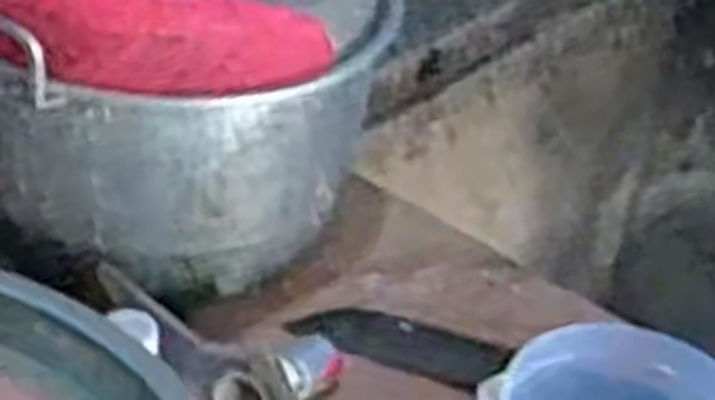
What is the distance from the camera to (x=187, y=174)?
0.854 metres

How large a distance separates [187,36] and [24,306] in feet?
0.581

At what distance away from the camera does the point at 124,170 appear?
2.779ft

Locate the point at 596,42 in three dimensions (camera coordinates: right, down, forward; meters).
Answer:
(0.318, -0.210, 1.852)

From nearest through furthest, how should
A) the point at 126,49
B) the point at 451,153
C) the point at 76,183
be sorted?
1. the point at 126,49
2. the point at 76,183
3. the point at 451,153

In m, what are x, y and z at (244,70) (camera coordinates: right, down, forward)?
(-0.066, -0.076, 0.802)

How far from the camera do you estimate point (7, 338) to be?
68.1 centimetres

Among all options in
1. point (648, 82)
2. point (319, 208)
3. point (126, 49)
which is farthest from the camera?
point (648, 82)

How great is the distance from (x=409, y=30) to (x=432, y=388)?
0.687 metres

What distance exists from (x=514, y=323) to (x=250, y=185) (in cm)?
24.3

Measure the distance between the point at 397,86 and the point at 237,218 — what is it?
618mm

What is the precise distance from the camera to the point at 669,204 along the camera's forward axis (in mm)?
2099

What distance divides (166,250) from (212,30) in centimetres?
19.0

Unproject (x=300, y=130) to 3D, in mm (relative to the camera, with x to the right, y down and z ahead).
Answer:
(-37, -45, 891)

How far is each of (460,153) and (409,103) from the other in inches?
5.44

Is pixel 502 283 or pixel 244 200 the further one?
pixel 502 283

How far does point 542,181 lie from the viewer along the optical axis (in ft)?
5.961

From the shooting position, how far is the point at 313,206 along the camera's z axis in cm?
94.2

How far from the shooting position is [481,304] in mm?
1014

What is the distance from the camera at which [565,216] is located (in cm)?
187.7

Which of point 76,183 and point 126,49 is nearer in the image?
point 126,49

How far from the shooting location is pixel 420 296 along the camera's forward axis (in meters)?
1.014
